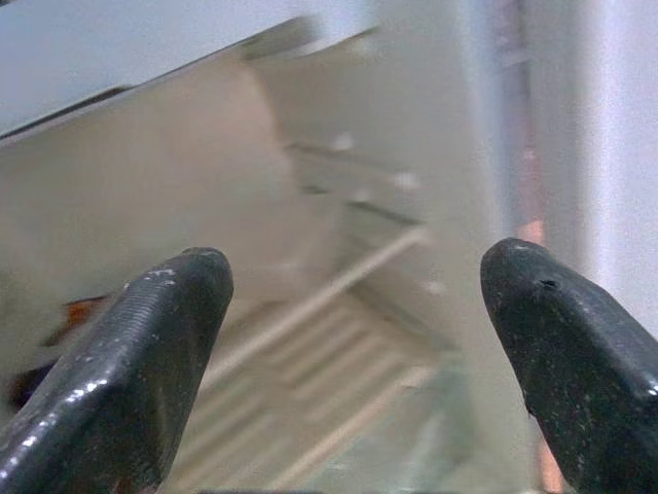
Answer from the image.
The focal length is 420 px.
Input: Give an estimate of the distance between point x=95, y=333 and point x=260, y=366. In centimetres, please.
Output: 47 cm.
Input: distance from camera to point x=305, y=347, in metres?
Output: 0.52 m.
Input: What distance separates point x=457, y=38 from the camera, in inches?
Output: 11 in.
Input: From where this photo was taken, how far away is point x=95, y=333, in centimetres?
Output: 6 cm.
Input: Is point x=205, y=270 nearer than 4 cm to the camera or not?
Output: No.
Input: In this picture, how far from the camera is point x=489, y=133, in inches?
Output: 11 in.
